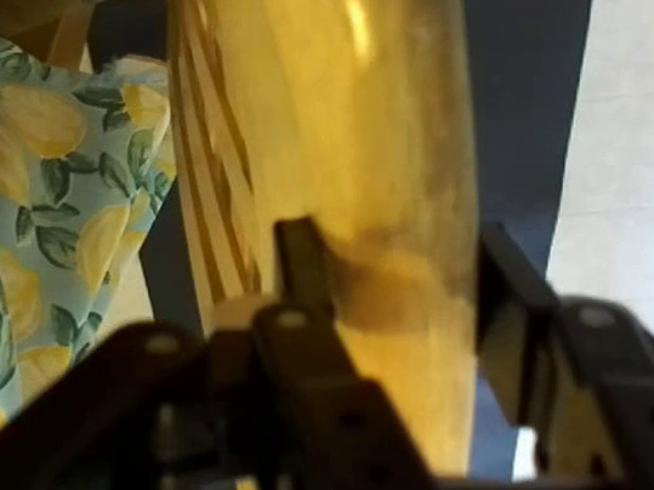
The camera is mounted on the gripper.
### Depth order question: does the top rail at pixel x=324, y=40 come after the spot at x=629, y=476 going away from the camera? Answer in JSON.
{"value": true}

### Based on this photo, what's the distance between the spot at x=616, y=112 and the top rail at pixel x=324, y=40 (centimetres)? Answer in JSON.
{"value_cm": 131.1}

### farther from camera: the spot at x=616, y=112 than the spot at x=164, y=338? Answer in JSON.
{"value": true}

